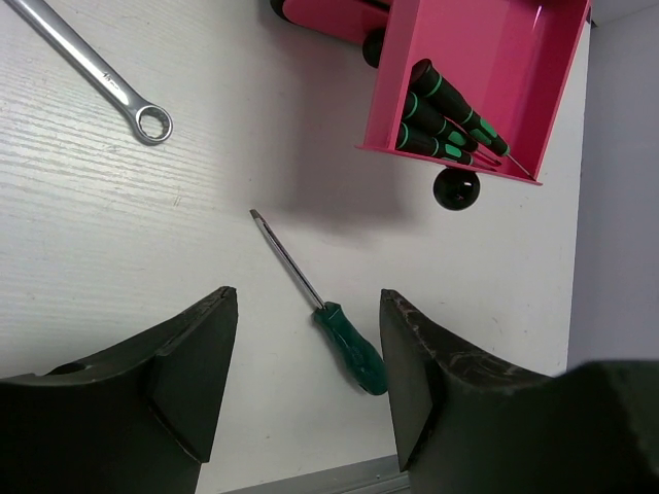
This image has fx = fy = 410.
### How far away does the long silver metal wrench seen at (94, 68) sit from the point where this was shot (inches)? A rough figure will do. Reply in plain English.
The camera sees the long silver metal wrench seen at (94, 68) at a depth of 9 in.

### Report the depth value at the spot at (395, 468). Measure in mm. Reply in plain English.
In camera coordinates, the spot at (395, 468) has a depth of 404 mm.

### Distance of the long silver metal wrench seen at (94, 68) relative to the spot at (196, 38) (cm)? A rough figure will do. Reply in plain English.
The estimated distance from the long silver metal wrench seen at (94, 68) to the spot at (196, 38) is 7 cm.

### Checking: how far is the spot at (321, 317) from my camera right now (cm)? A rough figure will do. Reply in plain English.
The camera sees the spot at (321, 317) at a depth of 33 cm.

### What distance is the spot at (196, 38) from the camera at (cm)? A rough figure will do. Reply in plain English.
From the lens, the spot at (196, 38) is about 28 cm away.

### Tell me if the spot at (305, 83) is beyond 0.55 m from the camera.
No.

